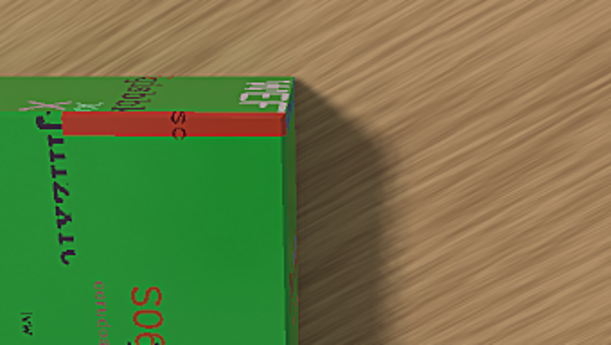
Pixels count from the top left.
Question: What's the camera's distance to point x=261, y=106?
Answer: 17.1 cm

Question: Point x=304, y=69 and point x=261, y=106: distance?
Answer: 2.3 cm

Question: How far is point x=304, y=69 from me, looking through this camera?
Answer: 19.1 cm

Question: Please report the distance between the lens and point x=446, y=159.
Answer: 19.5 cm

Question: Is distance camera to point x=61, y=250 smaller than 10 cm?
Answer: nope

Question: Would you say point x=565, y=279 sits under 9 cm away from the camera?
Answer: nope

